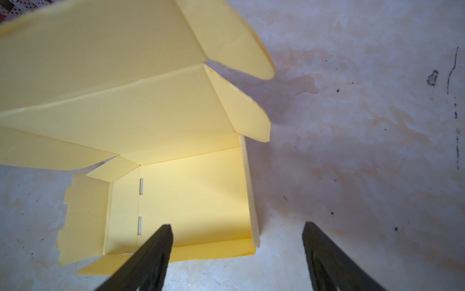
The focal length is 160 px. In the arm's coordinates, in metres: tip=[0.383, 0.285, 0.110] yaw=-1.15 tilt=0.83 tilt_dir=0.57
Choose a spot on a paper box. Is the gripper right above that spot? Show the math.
Paper box: at (113, 90)
Spot straight below the gripper: (247, 220)
Error right in the picture ≈ -0.059 m
Error up in the picture ≈ 0.070 m
Picture right, in the arm's axes = (cos(yaw), sin(yaw)) = (cos(-1.15), sin(-1.15)) = (0.408, -0.913)
Picture up, in the arm's axes = (-sin(yaw), cos(yaw)) = (0.913, 0.408)
Move = error right · picture right + error up · picture up = -0.059 · (0.408, -0.913) + 0.070 · (0.913, 0.408) = (0.040, 0.082) m
Target = tip + move = (0.383, 0.285) + (0.040, 0.082) = (0.423, 0.367) m
Length of the move = √(0.040² + 0.082²) = 0.091 m
Lined up (within 0.02 m)? 0.091 ≥ 0.02, so no
